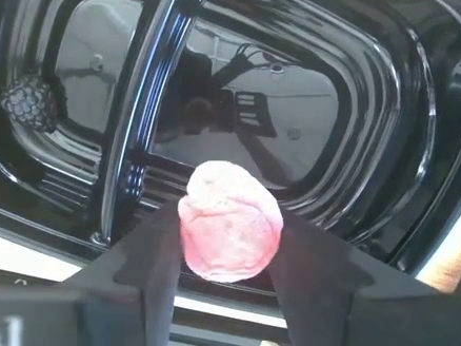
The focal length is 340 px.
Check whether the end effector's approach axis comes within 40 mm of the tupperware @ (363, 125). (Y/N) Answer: N
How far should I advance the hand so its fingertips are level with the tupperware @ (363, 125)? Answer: Still 7.0 cm.
